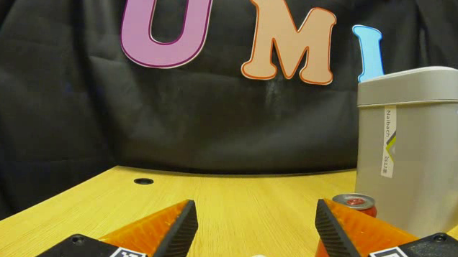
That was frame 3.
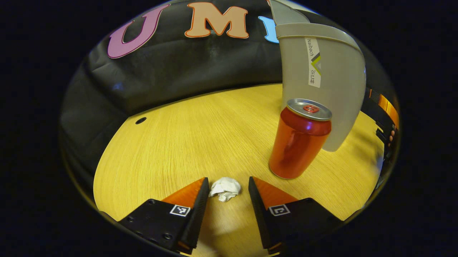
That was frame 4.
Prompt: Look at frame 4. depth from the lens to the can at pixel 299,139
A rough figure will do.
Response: 4 inches

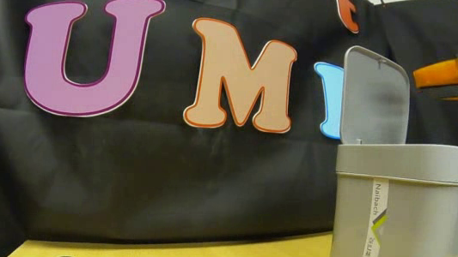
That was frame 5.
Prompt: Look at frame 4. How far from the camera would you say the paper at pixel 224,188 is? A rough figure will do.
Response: 5 inches

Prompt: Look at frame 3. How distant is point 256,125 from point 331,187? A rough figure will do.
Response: 11 inches

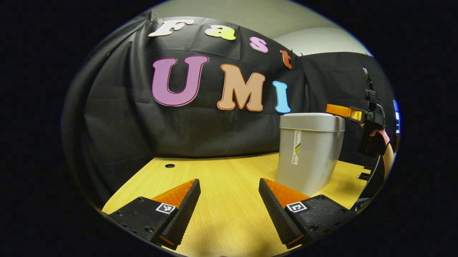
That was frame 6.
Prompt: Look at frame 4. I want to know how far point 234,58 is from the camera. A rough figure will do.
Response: 16 inches

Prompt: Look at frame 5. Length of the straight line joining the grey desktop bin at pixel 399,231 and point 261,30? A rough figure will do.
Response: 26 inches

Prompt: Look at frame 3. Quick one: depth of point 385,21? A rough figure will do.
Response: 28 inches

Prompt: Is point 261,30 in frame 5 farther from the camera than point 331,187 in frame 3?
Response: yes

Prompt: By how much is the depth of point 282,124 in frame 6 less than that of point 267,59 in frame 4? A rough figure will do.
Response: 5 inches

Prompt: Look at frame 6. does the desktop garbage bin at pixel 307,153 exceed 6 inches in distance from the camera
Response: yes

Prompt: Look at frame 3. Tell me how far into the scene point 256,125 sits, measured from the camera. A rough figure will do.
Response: 25 inches

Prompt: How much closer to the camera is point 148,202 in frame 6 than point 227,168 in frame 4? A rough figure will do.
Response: 4 inches

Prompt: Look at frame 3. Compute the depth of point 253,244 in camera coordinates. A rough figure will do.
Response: 12 inches

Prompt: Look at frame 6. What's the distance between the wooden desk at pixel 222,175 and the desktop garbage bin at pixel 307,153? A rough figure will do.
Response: 14 inches

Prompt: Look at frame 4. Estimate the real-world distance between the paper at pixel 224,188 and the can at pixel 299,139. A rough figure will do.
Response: 4 inches

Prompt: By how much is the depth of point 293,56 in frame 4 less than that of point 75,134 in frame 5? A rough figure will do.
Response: 14 inches

